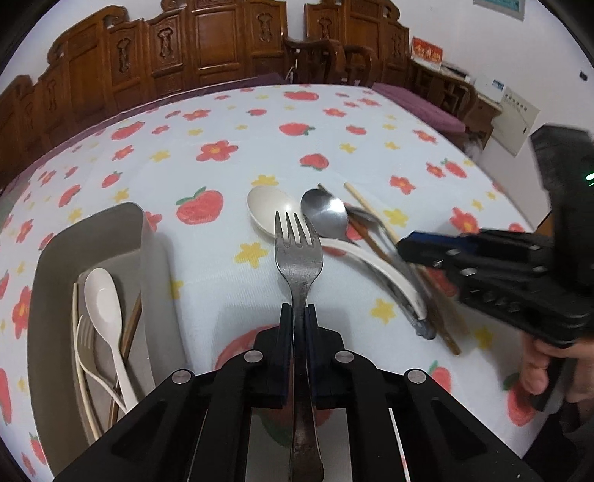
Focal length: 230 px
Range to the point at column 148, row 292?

0.109 m

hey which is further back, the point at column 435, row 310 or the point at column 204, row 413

the point at column 435, row 310

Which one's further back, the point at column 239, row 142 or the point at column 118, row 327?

the point at column 239, row 142

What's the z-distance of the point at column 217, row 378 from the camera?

0.064 m

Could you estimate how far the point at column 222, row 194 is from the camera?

0.227 m

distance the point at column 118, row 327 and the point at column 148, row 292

0.064 m

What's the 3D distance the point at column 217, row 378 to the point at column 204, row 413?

0.016 m

